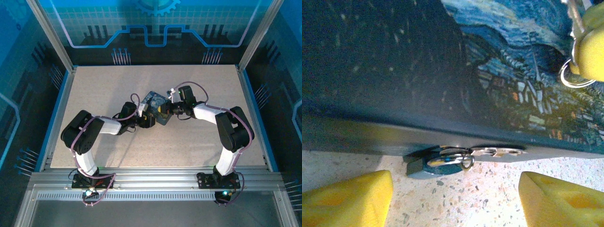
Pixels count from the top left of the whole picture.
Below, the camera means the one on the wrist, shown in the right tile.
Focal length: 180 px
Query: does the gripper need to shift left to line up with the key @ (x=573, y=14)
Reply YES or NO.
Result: NO.
